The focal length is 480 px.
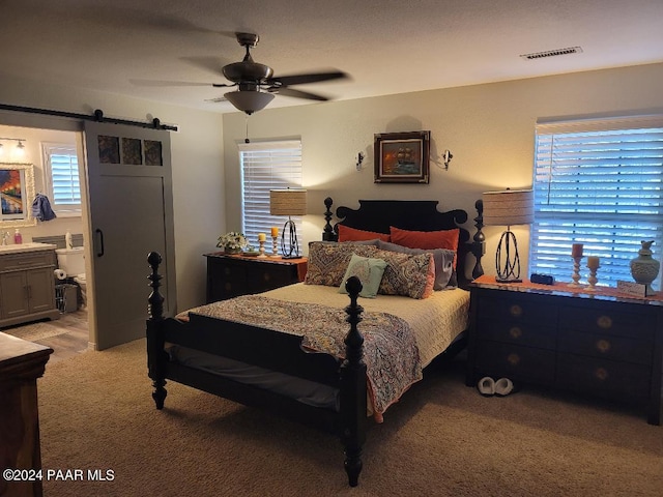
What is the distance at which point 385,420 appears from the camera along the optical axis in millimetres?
3146

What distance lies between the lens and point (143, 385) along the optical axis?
374 centimetres

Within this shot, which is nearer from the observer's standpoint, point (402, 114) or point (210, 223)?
point (402, 114)

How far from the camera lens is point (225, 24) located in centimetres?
255

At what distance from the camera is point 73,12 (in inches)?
94.7

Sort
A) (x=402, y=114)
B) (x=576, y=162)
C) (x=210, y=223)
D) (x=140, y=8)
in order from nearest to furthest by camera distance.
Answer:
(x=140, y=8) → (x=576, y=162) → (x=402, y=114) → (x=210, y=223)

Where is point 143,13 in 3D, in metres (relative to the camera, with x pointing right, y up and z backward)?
(-0.94, 1.17, -2.41)

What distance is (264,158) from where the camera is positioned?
5527 millimetres

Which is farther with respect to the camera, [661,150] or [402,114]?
[402,114]

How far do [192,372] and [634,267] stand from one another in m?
3.03

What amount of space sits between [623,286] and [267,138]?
376 cm

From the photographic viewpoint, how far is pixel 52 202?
612 cm

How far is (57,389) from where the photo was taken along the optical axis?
3.66 m

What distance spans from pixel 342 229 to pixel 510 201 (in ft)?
5.42

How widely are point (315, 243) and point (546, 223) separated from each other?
1949 mm

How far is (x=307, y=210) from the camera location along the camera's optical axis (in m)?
5.15

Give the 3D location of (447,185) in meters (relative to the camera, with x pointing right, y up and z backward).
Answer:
(1.04, 0.56, -4.33)

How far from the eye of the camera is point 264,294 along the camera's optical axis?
3863 millimetres

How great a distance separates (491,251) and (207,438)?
273 cm

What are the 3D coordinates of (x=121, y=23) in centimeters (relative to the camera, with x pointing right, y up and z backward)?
(-111, 119, -254)

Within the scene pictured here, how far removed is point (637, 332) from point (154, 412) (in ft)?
10.6

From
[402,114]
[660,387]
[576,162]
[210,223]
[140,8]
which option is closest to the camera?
[140,8]
